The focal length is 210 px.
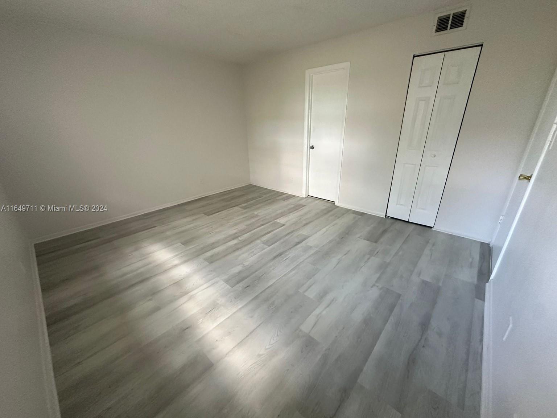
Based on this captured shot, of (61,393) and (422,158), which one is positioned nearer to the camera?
(61,393)

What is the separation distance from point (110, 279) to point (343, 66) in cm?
402

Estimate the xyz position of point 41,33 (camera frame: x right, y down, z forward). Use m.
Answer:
(-2.73, -2.02, 2.43)

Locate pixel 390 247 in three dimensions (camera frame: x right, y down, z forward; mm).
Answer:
(1359, 466, 2572)

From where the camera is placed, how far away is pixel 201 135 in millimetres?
4137

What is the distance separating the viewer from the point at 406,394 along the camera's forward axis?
118 centimetres

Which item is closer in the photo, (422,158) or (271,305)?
(271,305)

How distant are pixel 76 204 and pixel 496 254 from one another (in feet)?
17.0

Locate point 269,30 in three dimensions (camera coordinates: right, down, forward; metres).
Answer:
(-0.12, -2.36, 2.80)

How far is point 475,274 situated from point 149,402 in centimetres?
285

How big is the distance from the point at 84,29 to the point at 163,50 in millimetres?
950

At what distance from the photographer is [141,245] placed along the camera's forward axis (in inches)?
107

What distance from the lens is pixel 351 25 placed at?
2.71 metres

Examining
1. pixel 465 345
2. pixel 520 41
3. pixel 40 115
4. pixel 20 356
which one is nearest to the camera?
pixel 20 356

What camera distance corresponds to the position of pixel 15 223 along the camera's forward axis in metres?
2.37

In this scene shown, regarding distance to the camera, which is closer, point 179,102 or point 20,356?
point 20,356

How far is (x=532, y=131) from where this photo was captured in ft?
6.92

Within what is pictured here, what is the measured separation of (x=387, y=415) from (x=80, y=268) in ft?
9.76

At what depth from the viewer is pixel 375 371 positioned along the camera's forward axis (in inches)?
51.1

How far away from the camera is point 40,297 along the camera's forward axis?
186 centimetres

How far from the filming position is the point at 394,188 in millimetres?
3152

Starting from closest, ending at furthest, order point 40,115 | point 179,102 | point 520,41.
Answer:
point 520,41 → point 40,115 → point 179,102

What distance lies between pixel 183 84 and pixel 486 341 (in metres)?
4.87
